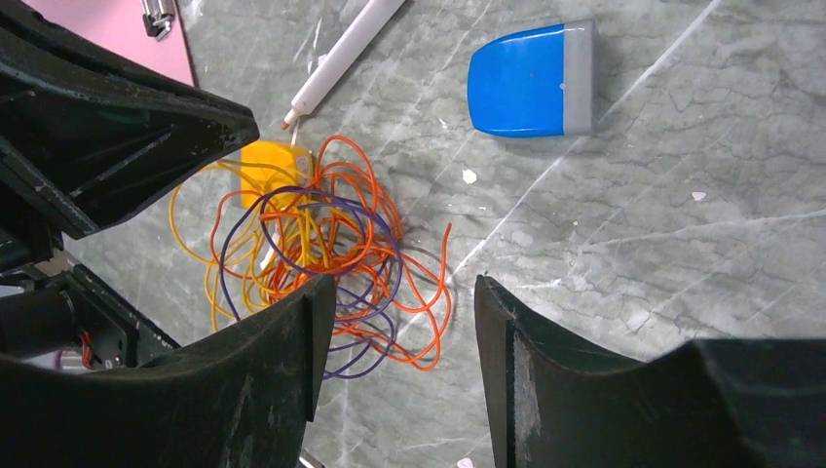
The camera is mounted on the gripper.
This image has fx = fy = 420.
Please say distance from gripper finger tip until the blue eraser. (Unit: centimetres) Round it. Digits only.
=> 10
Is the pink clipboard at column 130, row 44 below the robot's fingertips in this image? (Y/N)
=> N
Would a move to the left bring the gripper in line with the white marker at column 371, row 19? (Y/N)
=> Y
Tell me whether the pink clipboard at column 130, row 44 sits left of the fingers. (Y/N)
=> Y
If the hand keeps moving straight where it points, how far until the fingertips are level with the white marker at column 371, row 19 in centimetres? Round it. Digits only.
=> 14
